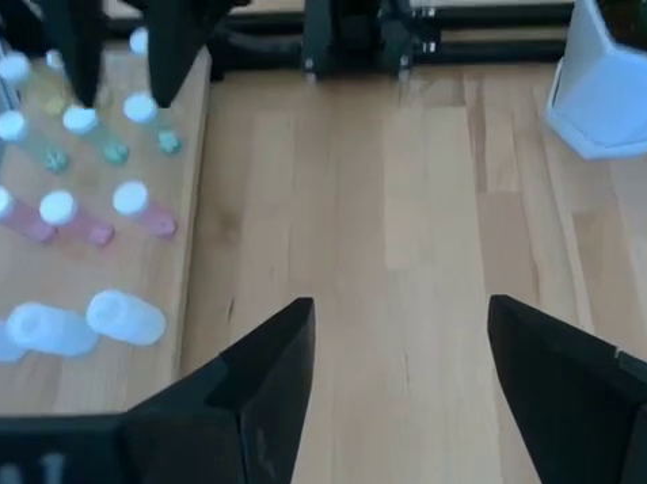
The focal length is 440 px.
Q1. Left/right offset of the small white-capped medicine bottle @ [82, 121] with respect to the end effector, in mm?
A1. left by 259

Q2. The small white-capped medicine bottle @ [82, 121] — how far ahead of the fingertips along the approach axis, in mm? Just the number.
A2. 297

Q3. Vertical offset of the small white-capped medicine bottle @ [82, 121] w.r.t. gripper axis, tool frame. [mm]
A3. up by 21

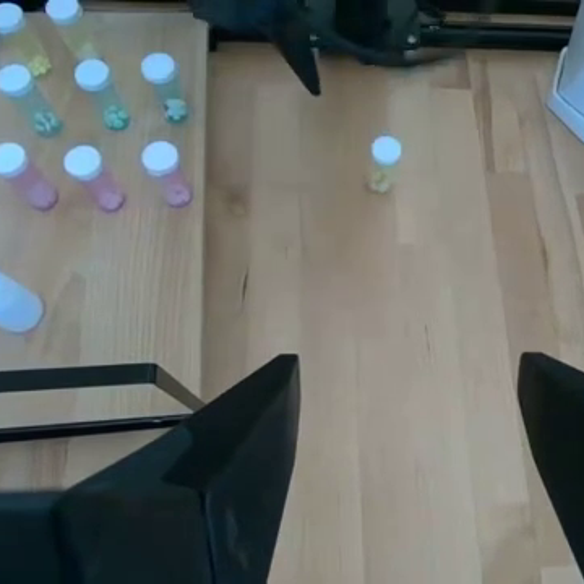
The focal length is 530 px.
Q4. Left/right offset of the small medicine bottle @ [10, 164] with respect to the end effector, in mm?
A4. left by 272

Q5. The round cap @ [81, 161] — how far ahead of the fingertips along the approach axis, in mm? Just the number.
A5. 304

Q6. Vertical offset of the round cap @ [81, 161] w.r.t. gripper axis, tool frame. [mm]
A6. up by 8

